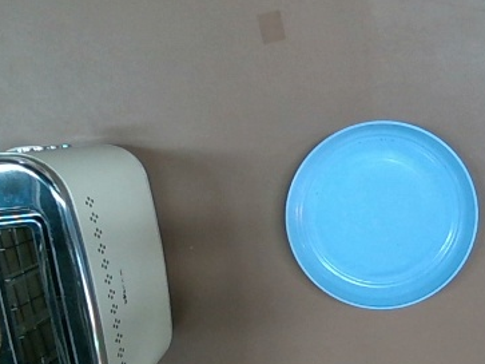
- the blue plate est. width: 19.7 cm
- less depth (the toaster vs the blue plate): The toaster
